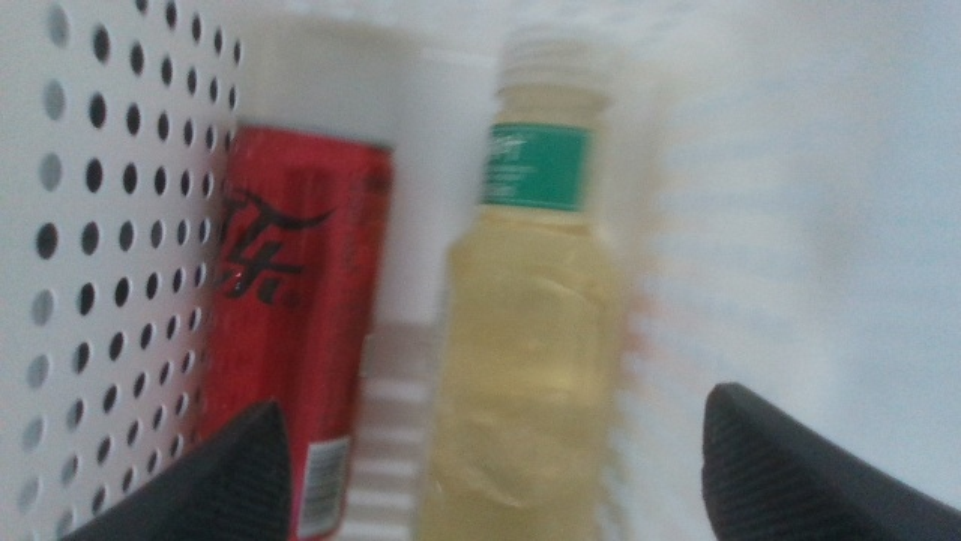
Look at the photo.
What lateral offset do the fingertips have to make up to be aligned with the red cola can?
I'd say 68 mm left.
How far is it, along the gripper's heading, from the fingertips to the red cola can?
Roughly 109 mm.
